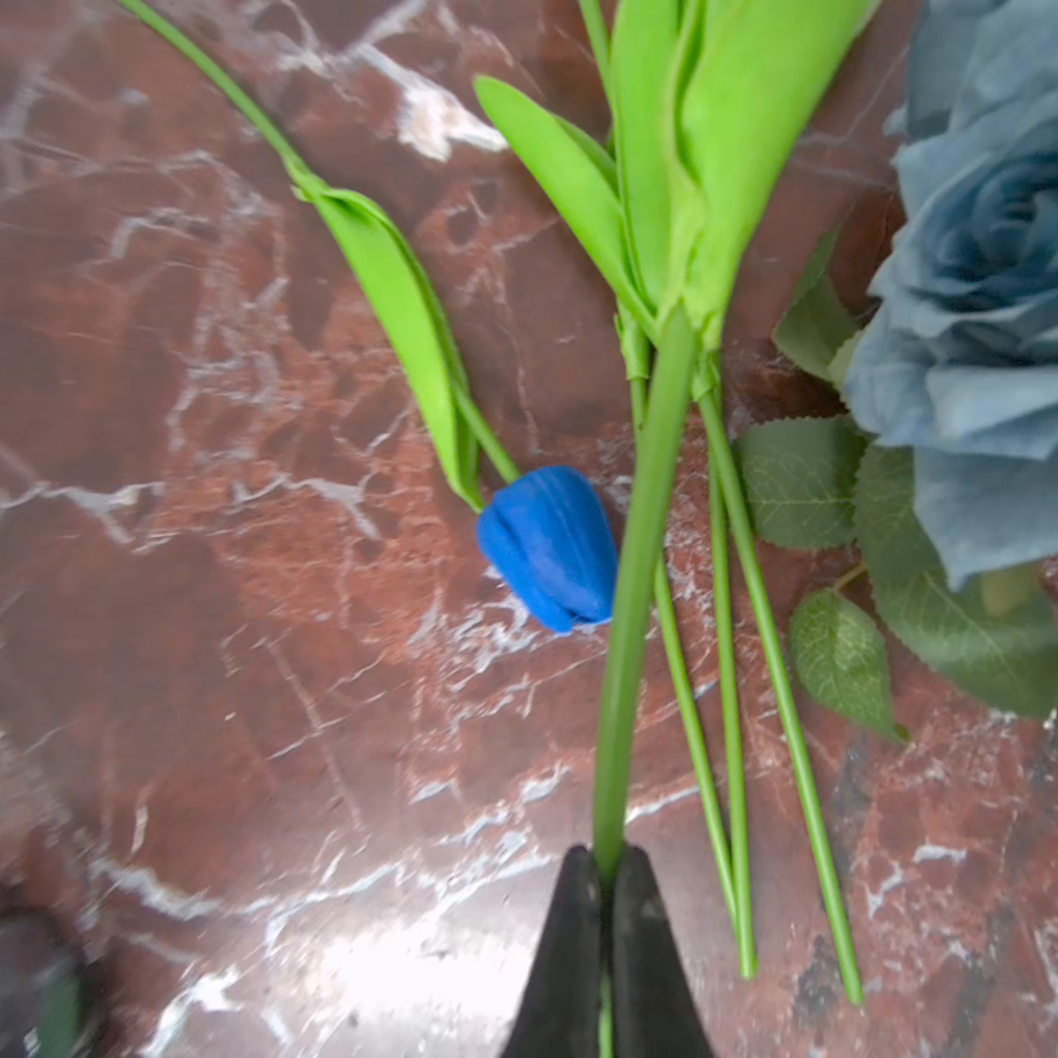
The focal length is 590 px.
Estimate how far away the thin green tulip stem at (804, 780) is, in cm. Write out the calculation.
Real span ≈ 17.4 cm
Edges: (705, 395), (861, 1002)
Span in pixels = sqrt((861 - 705)^2 + (1002 - 395)^2) = 627 px
Depth = focal length * real span / span in pixels = 590 * 17.4 / 627 = 16.4 cm
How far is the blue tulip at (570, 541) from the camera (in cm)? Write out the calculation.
Real span ≈ 3.2 cm
Edges: (512, 588), (606, 514)
Span in pixels = sqrt((606 - 512)^2 + (588 - 514)^2) = 120 px
Depth = focal length * real span / span in pixels = 590 * 3.2 / 120 = 15.7 cm
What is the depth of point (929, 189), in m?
0.116
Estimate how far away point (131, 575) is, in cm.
20.3
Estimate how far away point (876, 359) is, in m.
0.128
